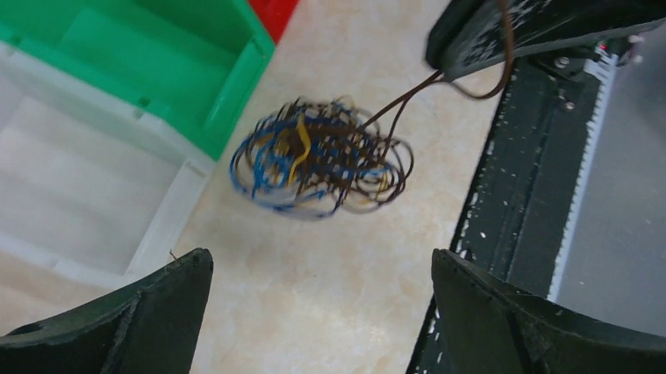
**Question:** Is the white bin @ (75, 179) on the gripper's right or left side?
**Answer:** Left, no doubt.

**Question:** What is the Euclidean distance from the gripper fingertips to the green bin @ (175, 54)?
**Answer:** 11.5 inches from the fingertips.

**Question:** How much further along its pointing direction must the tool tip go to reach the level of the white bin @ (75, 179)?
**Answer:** Estimated 5.6 inches.

